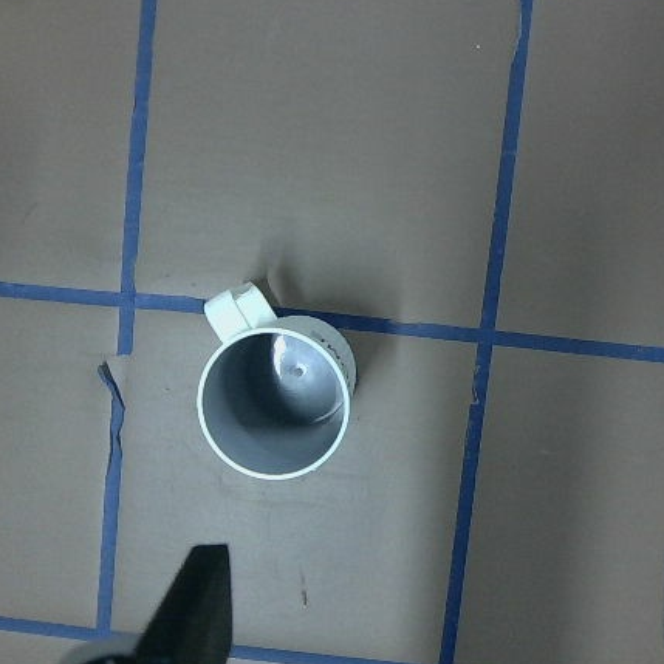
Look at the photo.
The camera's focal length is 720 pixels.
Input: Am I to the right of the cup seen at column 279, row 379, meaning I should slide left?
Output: Yes
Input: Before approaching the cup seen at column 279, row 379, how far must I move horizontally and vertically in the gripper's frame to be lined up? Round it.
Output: Left by 0.09 metres, down by 0.03 metres.
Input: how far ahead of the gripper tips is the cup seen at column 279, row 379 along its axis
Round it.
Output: About 0.32 metres.
